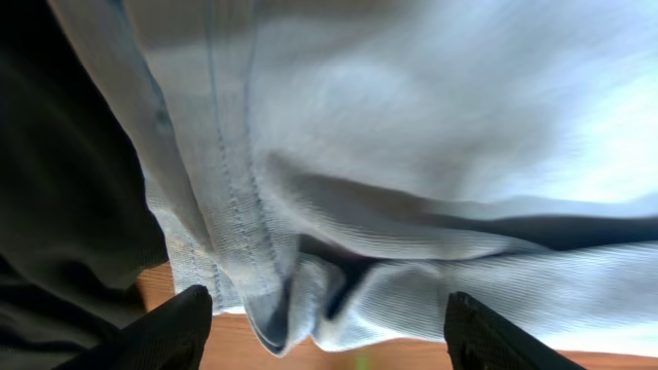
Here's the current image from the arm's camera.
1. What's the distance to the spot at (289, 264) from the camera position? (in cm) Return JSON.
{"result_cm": 12}
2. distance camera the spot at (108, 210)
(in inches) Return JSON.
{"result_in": 4}
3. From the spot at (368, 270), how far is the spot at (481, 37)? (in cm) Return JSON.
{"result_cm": 8}
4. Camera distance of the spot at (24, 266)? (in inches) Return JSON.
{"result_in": 4}
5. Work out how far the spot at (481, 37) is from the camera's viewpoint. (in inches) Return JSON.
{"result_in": 3}
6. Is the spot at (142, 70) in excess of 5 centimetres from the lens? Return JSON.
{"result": true}
